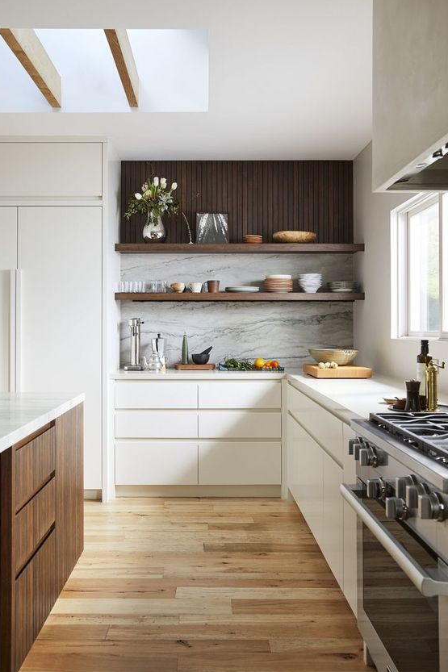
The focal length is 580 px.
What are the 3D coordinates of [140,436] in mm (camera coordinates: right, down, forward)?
(-589, 708, 4095)

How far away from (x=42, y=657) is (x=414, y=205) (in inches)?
117

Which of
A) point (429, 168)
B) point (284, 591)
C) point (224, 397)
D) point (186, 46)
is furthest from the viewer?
point (224, 397)

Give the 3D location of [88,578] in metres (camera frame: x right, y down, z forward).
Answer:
(-0.65, 1.16, 2.78)

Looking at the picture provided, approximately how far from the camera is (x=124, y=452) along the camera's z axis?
409cm

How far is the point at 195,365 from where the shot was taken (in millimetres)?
4386

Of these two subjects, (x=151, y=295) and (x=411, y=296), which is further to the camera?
(x=151, y=295)

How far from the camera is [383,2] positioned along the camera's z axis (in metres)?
1.92

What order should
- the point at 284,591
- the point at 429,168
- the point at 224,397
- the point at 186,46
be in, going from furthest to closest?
1. the point at 224,397
2. the point at 186,46
3. the point at 284,591
4. the point at 429,168

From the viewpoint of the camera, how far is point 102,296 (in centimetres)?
411

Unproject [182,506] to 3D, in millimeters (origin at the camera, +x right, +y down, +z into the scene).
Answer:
(-283, 1149, 3935)

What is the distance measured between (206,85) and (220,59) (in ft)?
2.02

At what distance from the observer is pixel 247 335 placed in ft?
15.3

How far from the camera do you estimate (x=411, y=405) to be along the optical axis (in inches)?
84.3

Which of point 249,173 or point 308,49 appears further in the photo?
point 249,173

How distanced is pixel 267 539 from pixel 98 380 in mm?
1613

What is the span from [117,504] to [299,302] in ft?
6.73

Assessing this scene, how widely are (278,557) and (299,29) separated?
8.30 ft

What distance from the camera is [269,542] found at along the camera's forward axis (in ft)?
10.6

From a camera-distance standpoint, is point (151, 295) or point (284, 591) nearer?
point (284, 591)

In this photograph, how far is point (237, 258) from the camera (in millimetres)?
4670

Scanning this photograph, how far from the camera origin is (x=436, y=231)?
326 cm

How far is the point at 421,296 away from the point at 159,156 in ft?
7.49
